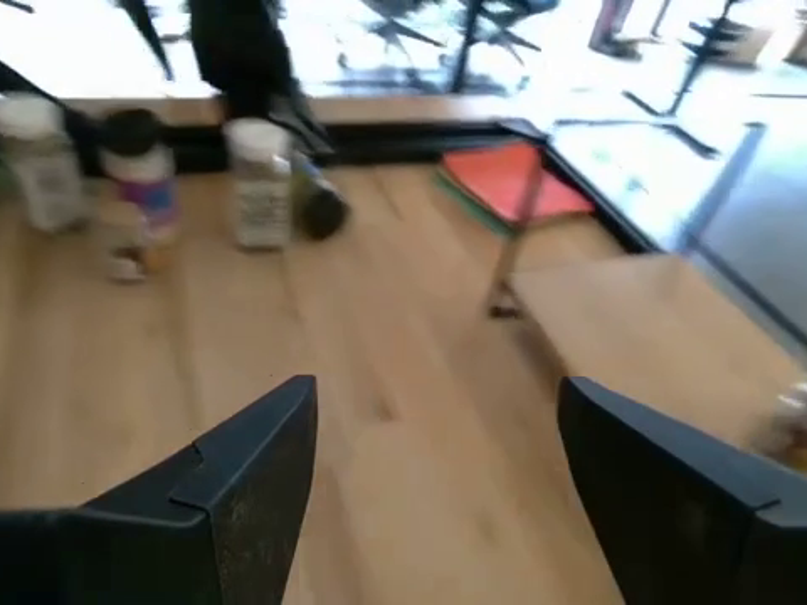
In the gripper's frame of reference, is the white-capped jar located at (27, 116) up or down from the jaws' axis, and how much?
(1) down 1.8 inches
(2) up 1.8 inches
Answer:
(2) up 1.8 inches
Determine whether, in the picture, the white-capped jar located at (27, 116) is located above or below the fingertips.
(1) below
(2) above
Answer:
(2) above
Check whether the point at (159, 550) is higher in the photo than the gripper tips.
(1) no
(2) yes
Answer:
(1) no
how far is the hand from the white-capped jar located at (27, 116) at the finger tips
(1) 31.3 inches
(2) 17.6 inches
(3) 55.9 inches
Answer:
(2) 17.6 inches
